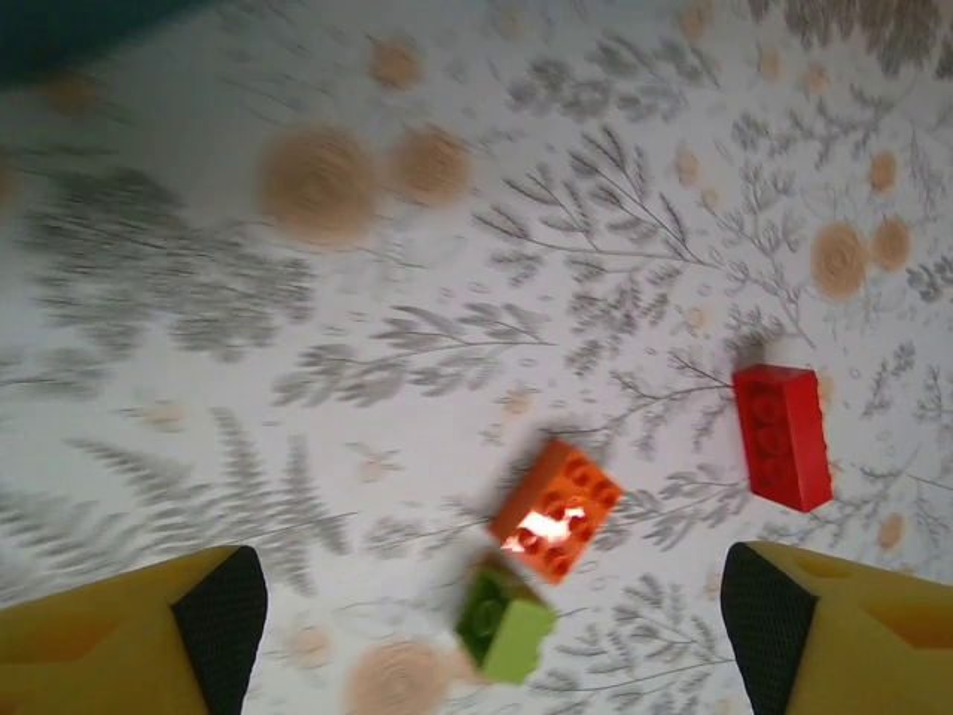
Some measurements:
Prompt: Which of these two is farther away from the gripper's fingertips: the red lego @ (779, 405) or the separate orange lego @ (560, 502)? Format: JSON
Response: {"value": "red lego"}

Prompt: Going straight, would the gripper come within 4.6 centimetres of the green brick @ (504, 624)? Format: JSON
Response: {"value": false}

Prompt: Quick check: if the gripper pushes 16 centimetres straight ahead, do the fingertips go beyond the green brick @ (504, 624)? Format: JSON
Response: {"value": true}

